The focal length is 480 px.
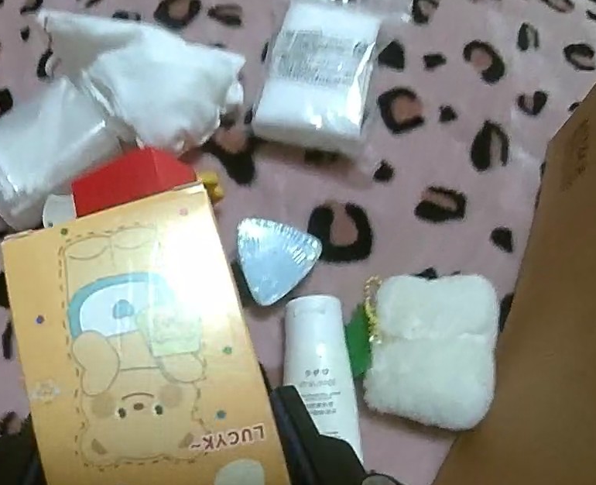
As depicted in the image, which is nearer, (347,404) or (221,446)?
(221,446)

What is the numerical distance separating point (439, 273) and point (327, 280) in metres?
0.062

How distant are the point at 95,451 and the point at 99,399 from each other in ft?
0.034

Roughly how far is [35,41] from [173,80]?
0.482 feet

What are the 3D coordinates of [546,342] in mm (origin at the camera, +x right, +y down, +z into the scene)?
(114, 41, 188)

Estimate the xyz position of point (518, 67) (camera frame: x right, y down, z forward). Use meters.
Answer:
(0.160, -0.118, 0.291)

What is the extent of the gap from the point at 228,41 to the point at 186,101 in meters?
0.075

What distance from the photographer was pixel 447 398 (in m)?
0.202

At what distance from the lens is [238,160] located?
0.262 metres

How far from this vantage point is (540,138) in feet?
0.904

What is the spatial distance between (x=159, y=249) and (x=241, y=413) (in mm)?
37

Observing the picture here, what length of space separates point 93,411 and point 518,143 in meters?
0.280

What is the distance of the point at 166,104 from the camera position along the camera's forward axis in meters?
0.236

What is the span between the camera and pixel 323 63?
24.9cm

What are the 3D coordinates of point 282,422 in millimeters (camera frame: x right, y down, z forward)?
(-2, 38, 96)

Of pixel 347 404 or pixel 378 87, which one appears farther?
pixel 378 87

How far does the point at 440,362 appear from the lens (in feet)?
0.678

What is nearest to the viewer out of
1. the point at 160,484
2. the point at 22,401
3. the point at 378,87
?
the point at 160,484

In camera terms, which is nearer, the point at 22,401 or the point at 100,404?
the point at 100,404

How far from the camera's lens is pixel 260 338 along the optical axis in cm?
23.3

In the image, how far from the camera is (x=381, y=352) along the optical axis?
0.702ft

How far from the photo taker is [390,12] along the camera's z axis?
29.9 cm

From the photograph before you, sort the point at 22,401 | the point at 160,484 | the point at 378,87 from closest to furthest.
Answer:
the point at 160,484, the point at 22,401, the point at 378,87
